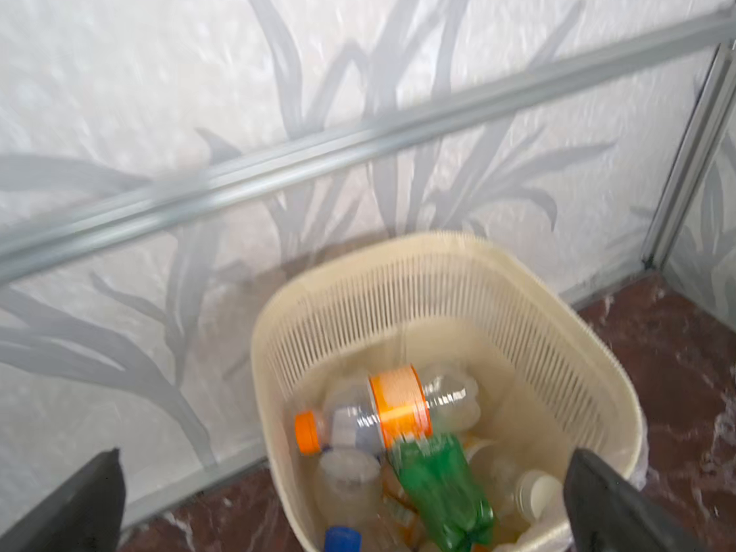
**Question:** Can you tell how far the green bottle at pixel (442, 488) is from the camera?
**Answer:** 15.9 inches

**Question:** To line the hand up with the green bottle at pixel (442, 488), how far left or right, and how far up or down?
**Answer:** right by 3.7 inches; down by 11.6 inches

